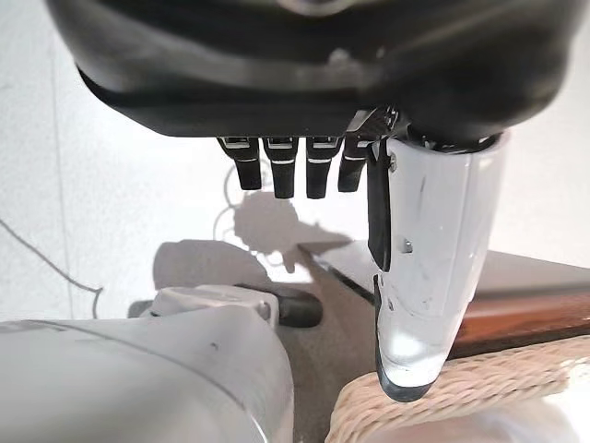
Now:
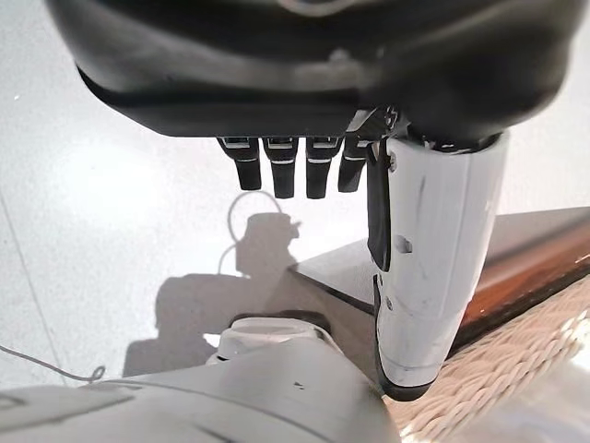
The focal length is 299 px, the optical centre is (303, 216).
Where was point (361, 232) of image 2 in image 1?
hidden
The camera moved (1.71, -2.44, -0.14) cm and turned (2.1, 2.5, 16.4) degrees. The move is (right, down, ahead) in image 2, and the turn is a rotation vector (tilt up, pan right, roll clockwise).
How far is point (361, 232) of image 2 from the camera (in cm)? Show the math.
Same point in image 1: hidden, so can't triangulate
Depth ≈ 59.1 cm
